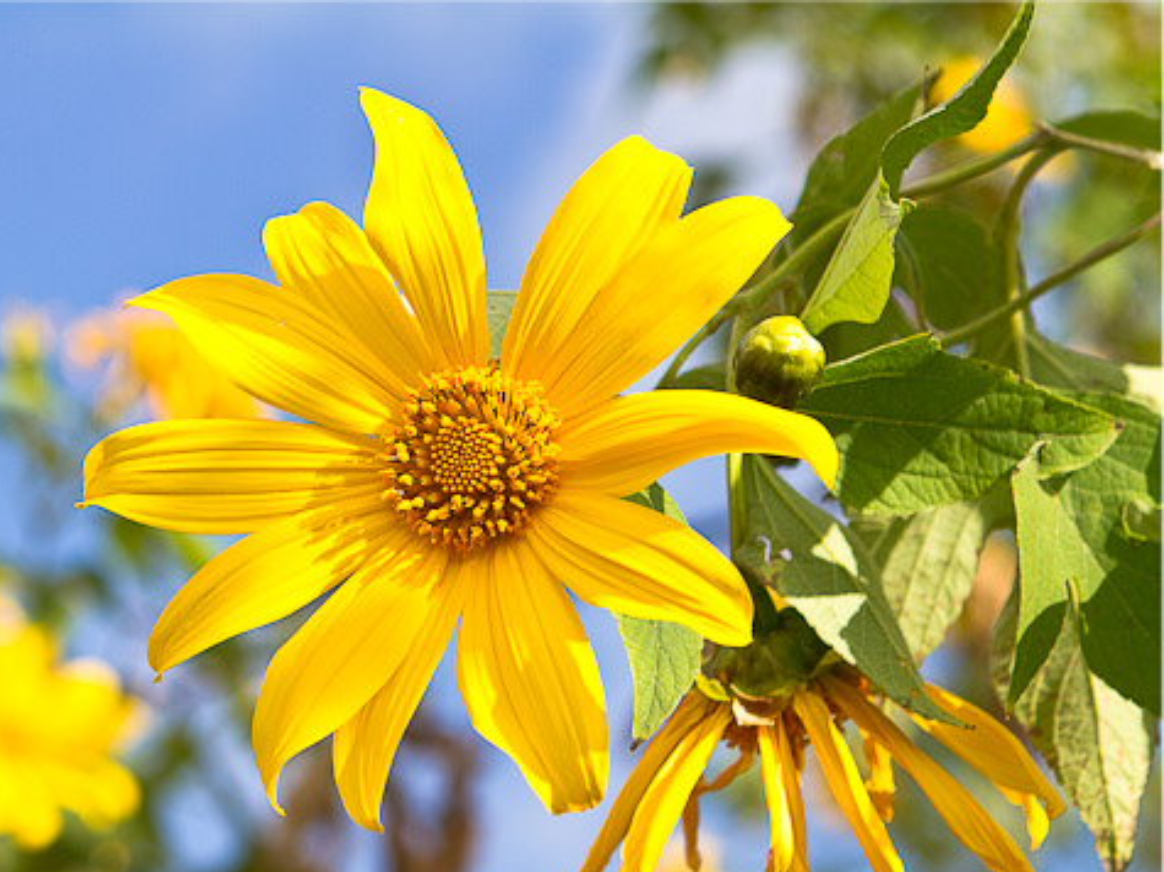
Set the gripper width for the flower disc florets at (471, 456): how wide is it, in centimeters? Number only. 2.7
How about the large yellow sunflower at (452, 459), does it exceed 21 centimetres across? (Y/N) N
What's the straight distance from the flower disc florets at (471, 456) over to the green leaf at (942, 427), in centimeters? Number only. 7.3
